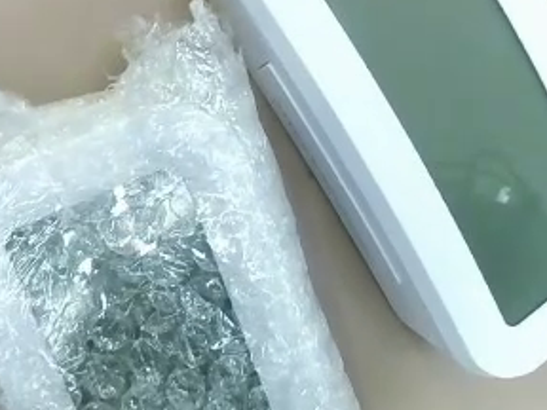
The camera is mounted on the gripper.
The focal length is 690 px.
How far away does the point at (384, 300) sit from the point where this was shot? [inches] about 8.3 inches
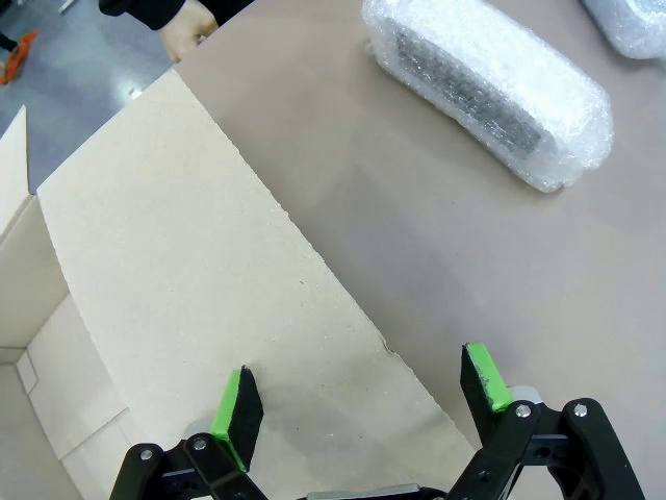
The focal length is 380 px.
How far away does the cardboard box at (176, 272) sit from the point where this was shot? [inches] about 6.0 inches
